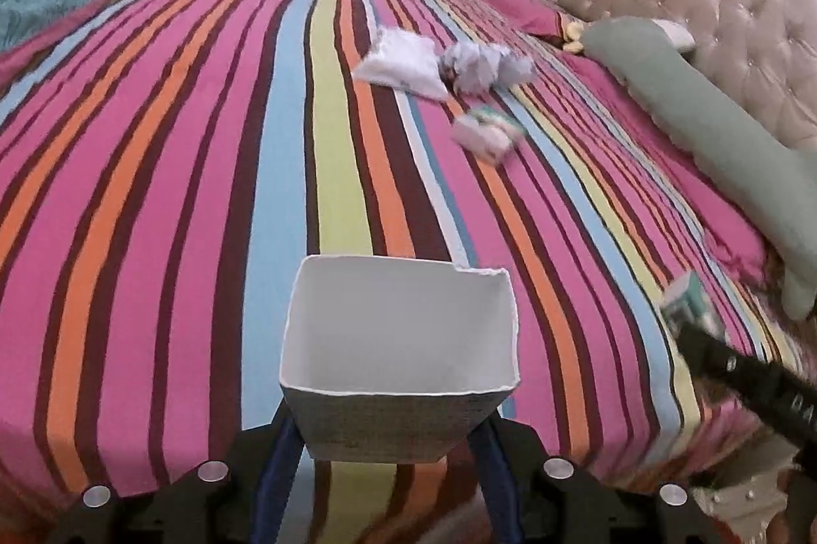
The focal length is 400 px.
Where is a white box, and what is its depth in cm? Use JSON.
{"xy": [397, 350], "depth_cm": 8.1}
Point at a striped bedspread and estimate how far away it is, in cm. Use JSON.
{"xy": [80, 285], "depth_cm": 16.0}
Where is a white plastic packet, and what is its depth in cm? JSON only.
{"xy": [400, 60], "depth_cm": 34.4}
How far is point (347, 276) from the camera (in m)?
0.087
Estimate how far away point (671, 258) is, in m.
0.359
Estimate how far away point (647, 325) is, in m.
0.271
